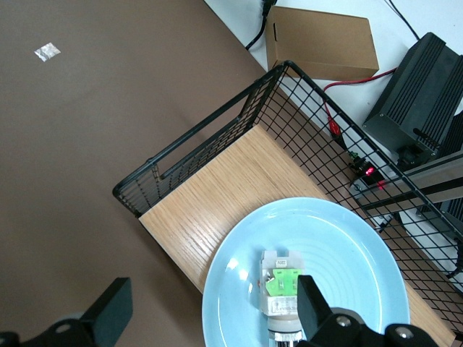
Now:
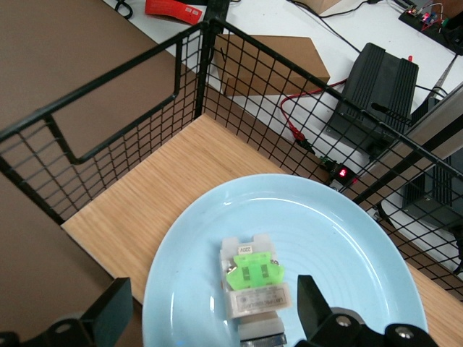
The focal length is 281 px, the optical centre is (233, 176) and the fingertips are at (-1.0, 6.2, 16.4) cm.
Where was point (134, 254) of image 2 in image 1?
[194, 249]
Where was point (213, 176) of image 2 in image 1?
[260, 188]
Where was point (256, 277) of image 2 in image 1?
[287, 288]
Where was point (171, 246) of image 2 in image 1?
[224, 249]
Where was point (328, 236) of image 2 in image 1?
[347, 253]
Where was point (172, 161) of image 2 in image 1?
[227, 170]
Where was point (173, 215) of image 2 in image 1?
[226, 221]
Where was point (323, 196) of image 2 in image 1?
[350, 221]
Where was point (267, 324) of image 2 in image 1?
[291, 324]
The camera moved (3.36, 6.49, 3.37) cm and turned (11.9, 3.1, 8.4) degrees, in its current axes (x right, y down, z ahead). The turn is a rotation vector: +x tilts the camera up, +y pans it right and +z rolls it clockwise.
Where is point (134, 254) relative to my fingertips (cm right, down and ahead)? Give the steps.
Same point in image 1: (194, 249)
Lens distortion: small
With the camera's turn undone = (194, 249) rotated by (-11.9, -3.1, -8.4) degrees = (191, 323)
Shift in y = 323 - 254 = 69 px
Pixels from centre = 323 - 176 = 147 px
Depth = (focal length · move down - pixels from centre · move ahead) / shift = (281 · 6.49 - 147 · 3.37) / 69 = (1823.69 - 495.39) / 69 = 1328.3 / 69 = 19.3 cm
Right of the camera = (x - centre x) · depth / focal length = (134 - 233) · 19.3 / 281 = -6.8 cm
Down from the camera = (y - centre y) · depth / focal length = (254 - 176) · 19.3 / 281 = 5.4 cm
From the fingertips = (right, down, depth) - fingertips = (-6.8, 5.4, 19.3) - (-1.0, 6.2, 16.4) = (-5.8, -0.8, 2.9) cm
Would the fingertips close on that exact spot? no
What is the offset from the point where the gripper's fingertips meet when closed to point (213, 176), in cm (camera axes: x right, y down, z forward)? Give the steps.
Same point in image 1: (260, 188)
Lens distortion: small
With the camera's turn undone = (260, 188) rotated by (-11.9, -3.1, -8.4) degrees = (251, 244)
Shift in y = 244 - 176 = 68 px
Pixels from centre = 244 - 176 = 68 px
Depth = (focal length · move down - pixels from centre · move ahead) / shift = (281 · 6.49 - 68 · 3.37) / 68 = (1823.69 - 229.16) / 68 = 1594.53 / 68 = 23.4 cm
Right of the camera = (x - centre x) · depth / focal length = (213 - 233) · 23.4 / 281 = -1.7 cm
Down from the camera = (y - centre y) · depth / focal length = (176 - 176) · 23.4 / 281 = 0.0 cm
From the fingertips = (right, down, depth) - fingertips = (-1.7, 0.0, 23.4) - (-1.0, 6.2, 16.4) = (-0.7, -6.2, 7.0) cm
Would the fingertips close on that exact spot? no
